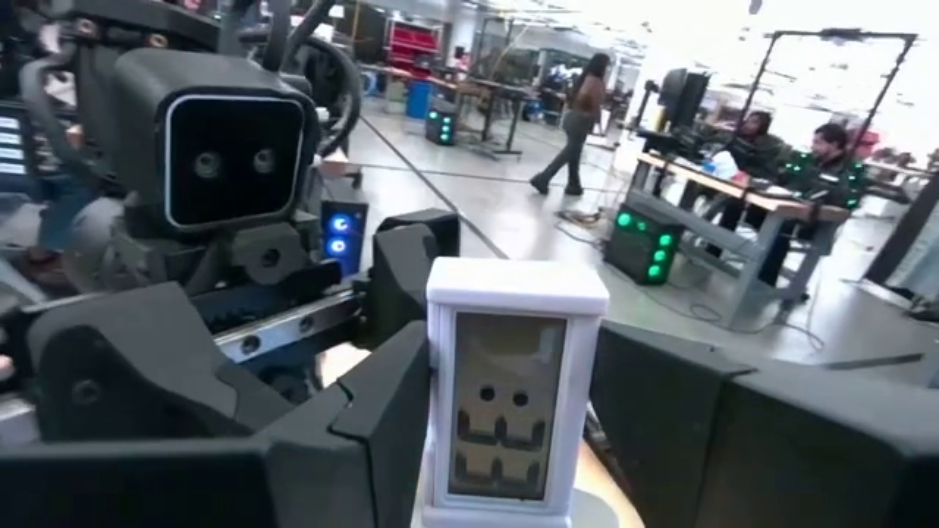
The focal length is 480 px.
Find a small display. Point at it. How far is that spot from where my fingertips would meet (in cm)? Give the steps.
Where the fingertips would meet: pixel (513, 343), depth ≈ 10.9 cm
Small display: pixel (509, 345), depth ≈ 9.4 cm
Ahead = object depth - fingertip depth = 9.4 - 10.9 = -1.5 cm
Right of the fingertips ≈ -0.2 cm
Down from the fingertips ≈ -0.2 cm
Straight-line distance = √(ahead² + right² + down²) = √((-1.5)² + (-0.2)² + (-0.2)²) = 1.5 cm
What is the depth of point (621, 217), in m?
3.514
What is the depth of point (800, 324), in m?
3.223
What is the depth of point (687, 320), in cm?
298.0
